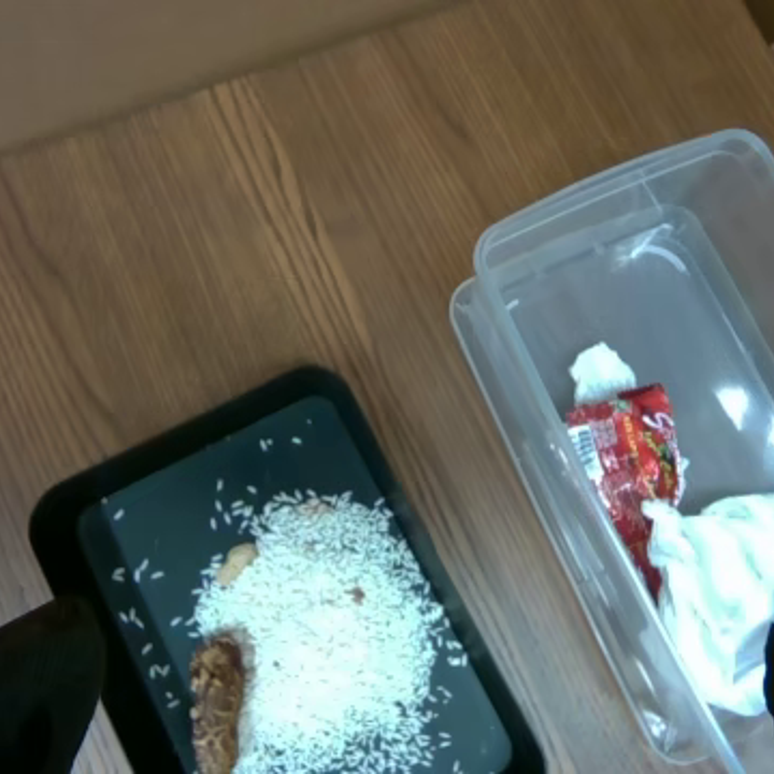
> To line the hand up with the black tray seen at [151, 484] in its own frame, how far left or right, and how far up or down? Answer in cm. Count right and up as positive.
[-17, -16]
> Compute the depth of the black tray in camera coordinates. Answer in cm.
41
